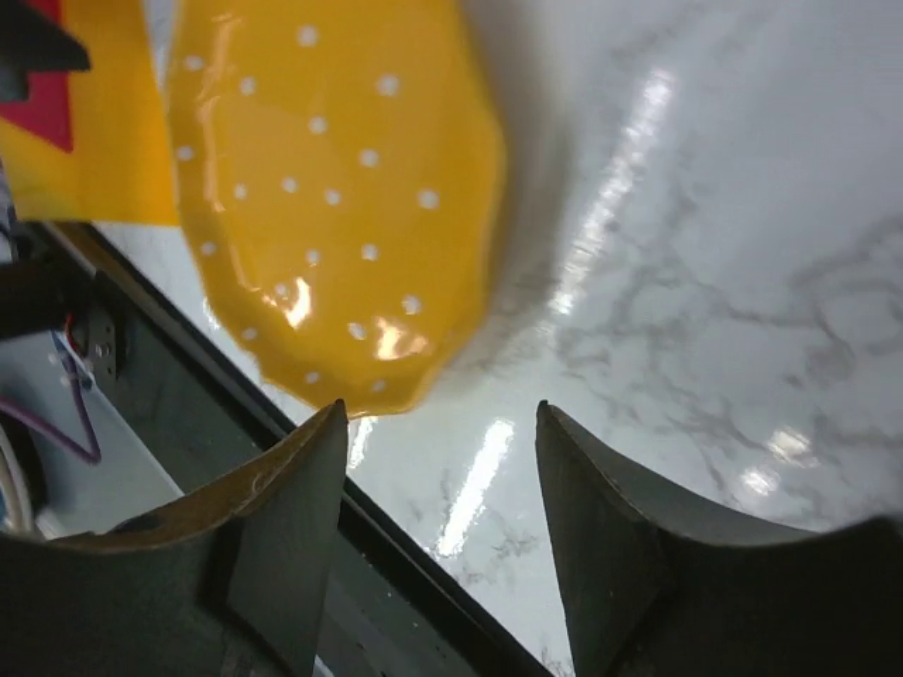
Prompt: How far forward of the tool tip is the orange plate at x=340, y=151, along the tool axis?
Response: 11.4cm

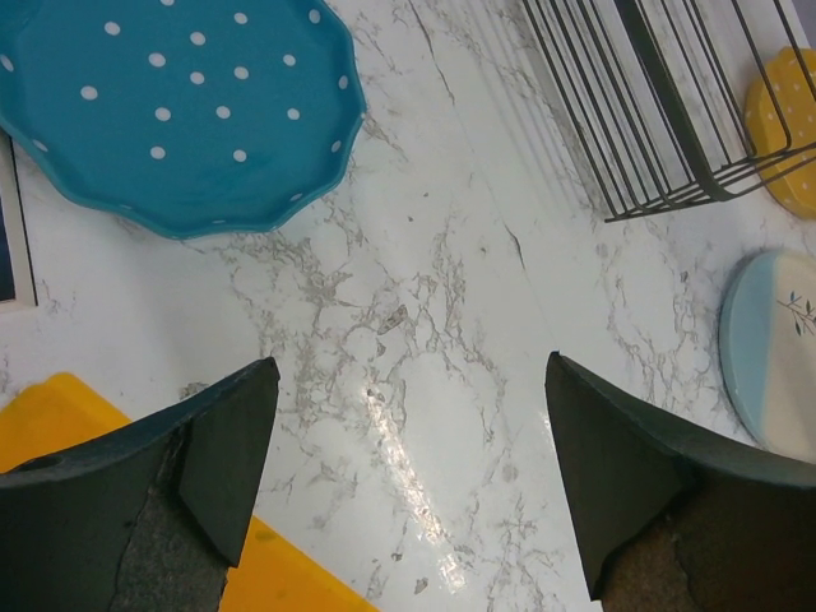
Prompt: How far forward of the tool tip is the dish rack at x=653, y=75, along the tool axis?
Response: 21.6cm

